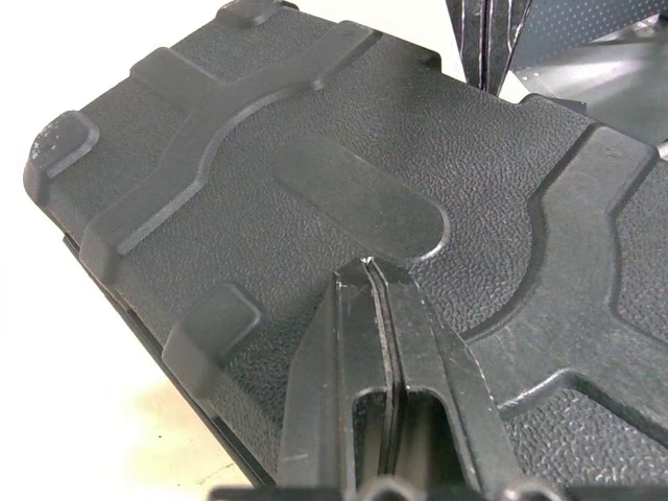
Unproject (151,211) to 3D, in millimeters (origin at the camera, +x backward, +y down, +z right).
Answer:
(-136, -13, -61)

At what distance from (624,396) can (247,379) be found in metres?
0.083

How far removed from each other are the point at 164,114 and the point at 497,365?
13.1cm

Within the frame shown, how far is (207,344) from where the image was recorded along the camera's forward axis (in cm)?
11.0

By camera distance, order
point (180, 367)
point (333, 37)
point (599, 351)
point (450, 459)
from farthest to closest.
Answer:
point (333, 37) > point (180, 367) > point (599, 351) > point (450, 459)

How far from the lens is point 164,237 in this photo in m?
0.133

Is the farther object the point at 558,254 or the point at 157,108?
the point at 157,108

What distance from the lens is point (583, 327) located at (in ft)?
0.292

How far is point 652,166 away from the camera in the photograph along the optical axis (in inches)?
4.26

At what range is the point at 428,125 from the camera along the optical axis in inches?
5.42

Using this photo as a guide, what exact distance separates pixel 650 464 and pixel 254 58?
16.3cm

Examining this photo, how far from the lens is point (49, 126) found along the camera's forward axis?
146mm

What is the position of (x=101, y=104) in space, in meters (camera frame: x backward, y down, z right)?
(-0.152, -0.054, -0.086)

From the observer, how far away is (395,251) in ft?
0.380

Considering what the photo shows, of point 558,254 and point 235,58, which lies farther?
point 235,58

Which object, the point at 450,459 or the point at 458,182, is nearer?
the point at 450,459

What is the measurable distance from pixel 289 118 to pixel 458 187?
66 mm

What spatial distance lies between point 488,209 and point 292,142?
6.9 cm

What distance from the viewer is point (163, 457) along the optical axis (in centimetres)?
16.5

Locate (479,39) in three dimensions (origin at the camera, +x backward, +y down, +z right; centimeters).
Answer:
(-13.2, -6.8, 4.6)

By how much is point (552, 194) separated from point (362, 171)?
0.056m

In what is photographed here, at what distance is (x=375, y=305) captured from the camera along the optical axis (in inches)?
3.16

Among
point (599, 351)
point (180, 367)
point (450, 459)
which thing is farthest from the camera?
point (180, 367)
